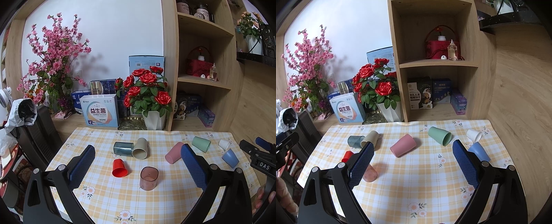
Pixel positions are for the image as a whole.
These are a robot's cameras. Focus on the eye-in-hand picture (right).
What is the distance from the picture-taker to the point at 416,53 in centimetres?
72.3

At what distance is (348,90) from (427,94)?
2.141ft

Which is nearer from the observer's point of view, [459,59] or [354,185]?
[354,185]

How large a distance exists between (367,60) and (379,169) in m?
0.859

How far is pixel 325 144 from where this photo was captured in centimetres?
54.2

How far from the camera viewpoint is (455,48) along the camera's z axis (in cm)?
47.2

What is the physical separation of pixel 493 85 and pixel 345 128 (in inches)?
41.48

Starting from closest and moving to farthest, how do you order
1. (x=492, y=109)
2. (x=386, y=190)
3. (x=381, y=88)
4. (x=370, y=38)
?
(x=386, y=190)
(x=381, y=88)
(x=492, y=109)
(x=370, y=38)

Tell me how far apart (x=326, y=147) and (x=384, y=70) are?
64.8cm

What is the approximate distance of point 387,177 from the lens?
375 millimetres

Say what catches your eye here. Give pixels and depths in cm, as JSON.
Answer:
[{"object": "green cup", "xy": [440, 136], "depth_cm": 47.1}, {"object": "blue cup", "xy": [479, 152], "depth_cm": 35.2}, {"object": "white cup", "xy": [474, 134], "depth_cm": 45.2}, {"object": "pink cup", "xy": [403, 145], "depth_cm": 45.2}]

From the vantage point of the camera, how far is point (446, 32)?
0.590 metres

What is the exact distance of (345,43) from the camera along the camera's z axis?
0.683m

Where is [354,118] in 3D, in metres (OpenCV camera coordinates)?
(-0.469, 0.030, 0.773)

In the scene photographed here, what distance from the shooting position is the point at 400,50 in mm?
517

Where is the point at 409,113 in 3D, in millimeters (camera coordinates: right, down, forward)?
(-18, -4, 764)

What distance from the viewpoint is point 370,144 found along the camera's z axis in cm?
10.7
